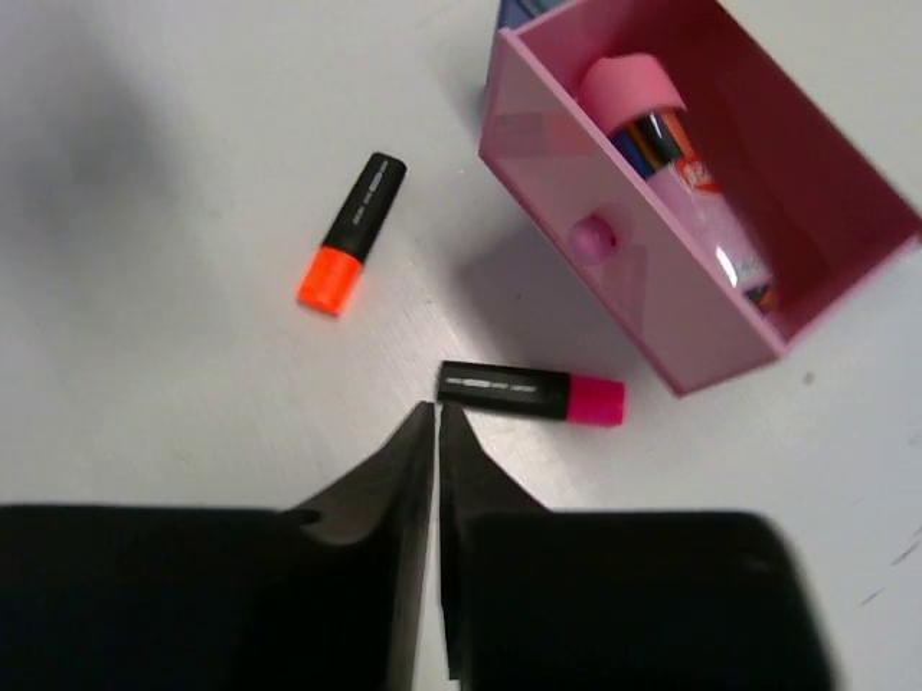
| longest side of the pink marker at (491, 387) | 10.5 cm. |
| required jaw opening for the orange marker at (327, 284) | 2.5 cm. |
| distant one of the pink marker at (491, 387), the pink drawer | The pink marker. |
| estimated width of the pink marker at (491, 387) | 2.6 cm. |
